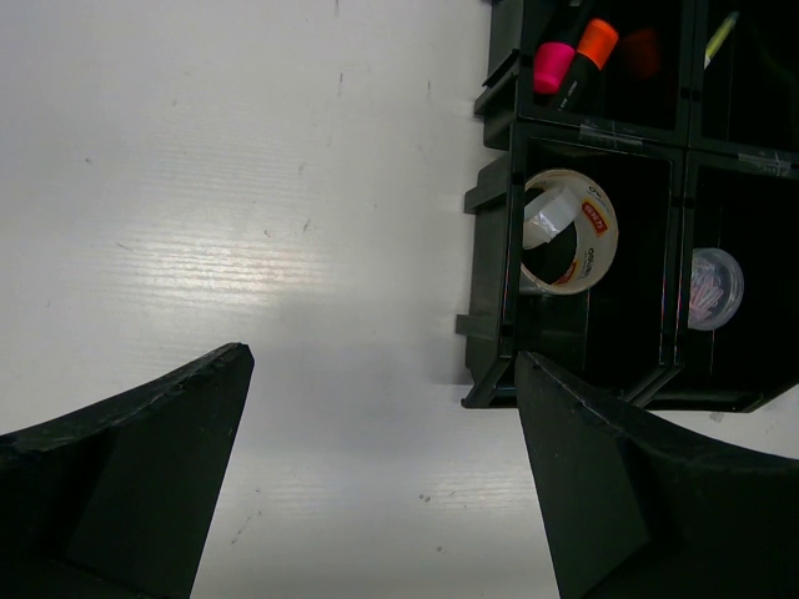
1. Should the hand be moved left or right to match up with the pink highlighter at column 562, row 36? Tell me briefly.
Right, I think.
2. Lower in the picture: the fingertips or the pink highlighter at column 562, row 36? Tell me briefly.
The fingertips are lower in the picture.
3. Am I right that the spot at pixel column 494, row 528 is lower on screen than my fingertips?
Yes.
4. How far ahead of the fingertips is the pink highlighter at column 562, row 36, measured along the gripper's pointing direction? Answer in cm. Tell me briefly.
30.0 cm forward.
